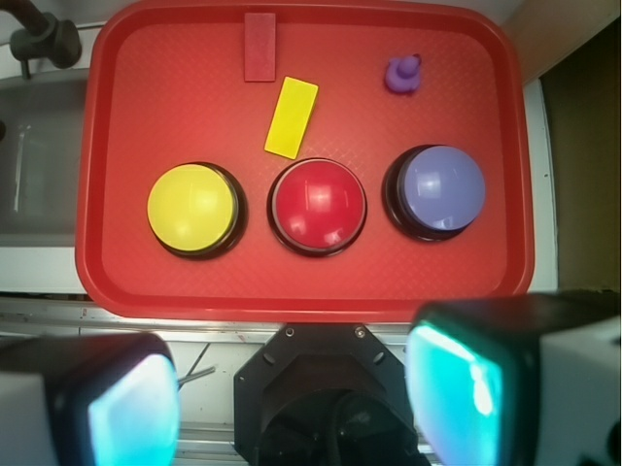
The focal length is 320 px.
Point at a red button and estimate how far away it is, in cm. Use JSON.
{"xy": [318, 205], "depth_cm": 26.2}
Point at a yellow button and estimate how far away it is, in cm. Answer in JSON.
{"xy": [193, 209], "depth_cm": 26.2}
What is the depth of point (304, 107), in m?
0.281
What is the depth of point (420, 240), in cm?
29.4
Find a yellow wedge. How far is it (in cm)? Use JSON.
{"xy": [292, 116], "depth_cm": 28.4}
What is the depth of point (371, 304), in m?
0.285
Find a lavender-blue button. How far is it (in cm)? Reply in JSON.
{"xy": [436, 189], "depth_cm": 26.3}
